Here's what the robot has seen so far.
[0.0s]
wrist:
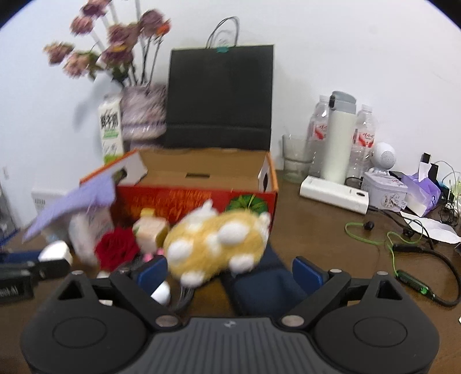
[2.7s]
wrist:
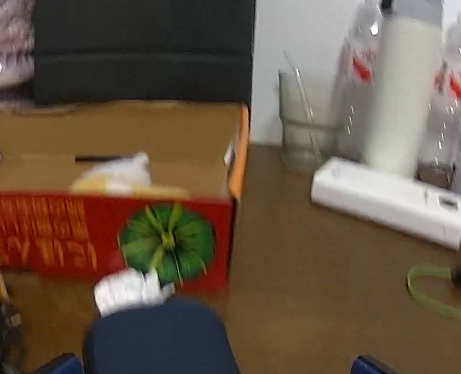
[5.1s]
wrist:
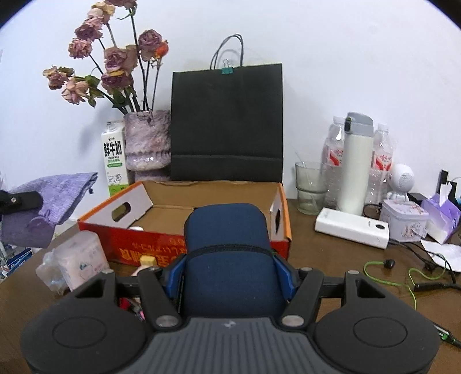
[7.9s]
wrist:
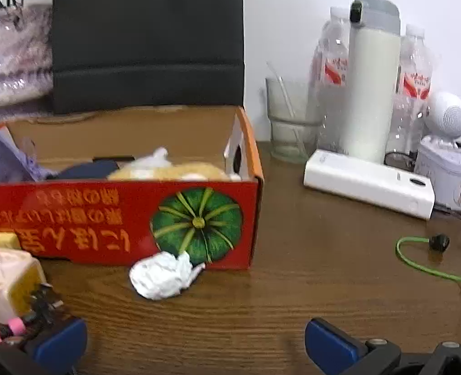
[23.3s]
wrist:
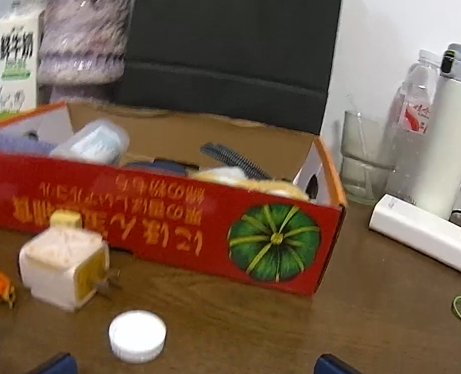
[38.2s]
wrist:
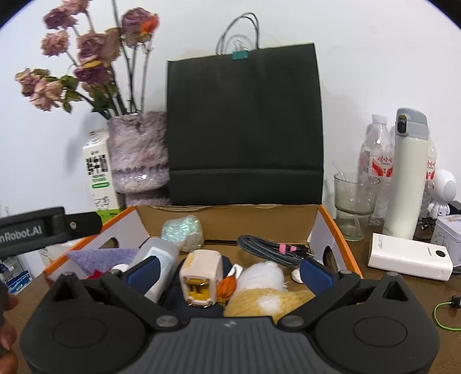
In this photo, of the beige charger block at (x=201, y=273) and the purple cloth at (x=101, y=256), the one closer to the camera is the beige charger block.
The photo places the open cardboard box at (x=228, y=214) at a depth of 0.35 m.
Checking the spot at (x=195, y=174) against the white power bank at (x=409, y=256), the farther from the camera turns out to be the spot at (x=195, y=174).
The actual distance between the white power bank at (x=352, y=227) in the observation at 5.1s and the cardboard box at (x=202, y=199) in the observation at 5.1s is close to 0.32 m.
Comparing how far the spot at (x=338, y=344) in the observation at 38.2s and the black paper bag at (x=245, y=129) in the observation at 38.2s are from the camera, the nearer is the spot at (x=338, y=344) in the observation at 38.2s.
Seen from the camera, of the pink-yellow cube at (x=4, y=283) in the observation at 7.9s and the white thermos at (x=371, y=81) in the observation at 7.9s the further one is the white thermos.
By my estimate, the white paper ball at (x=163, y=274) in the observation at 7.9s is 0.20 m from the camera.
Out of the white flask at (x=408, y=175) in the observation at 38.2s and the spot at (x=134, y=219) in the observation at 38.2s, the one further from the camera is the spot at (x=134, y=219) in the observation at 38.2s.
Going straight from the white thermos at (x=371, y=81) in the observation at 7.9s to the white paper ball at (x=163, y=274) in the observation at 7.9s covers 0.32 m.
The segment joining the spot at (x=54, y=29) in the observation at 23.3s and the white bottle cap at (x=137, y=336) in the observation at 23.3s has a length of 0.44 m.
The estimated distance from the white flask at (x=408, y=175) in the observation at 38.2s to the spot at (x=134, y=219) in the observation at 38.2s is 0.47 m.
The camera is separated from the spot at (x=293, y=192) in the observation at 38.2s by 0.32 m.
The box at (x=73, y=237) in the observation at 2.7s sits 0.24 m from the camera.
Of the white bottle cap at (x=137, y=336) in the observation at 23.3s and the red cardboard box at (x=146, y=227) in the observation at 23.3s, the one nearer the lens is the white bottle cap.
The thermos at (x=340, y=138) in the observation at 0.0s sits 0.41 m from the camera.
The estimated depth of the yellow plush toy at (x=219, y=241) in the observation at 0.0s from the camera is 0.18 m.
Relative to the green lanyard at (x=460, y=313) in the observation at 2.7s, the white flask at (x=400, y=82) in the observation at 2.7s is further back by 0.13 m.
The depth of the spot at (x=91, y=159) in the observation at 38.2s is 0.40 m.
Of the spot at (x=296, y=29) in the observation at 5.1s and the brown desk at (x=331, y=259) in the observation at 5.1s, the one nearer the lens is the brown desk at (x=331, y=259) in the observation at 5.1s.
